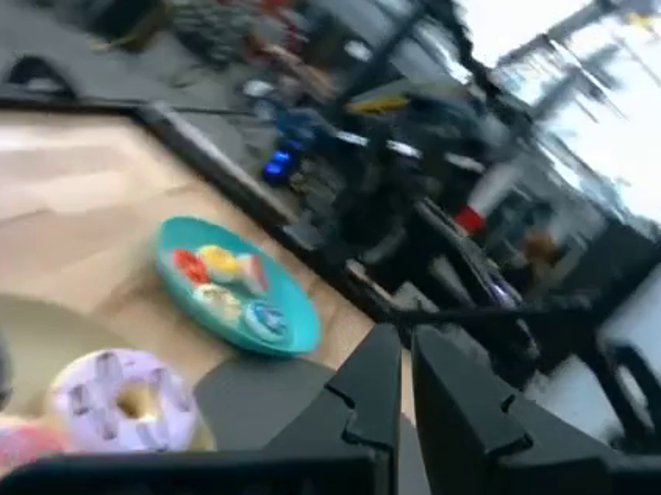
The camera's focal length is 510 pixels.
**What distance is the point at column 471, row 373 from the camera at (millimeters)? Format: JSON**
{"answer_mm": 79}

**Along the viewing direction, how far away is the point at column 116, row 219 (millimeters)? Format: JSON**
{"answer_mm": 446}

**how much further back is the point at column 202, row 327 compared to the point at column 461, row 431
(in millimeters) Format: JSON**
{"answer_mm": 343}

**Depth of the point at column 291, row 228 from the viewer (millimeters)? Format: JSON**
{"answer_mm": 735}

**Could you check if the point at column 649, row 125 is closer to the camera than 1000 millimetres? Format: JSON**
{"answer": false}

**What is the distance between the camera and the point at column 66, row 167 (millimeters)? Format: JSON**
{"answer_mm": 456}

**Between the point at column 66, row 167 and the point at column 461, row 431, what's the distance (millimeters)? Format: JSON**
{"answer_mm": 468}

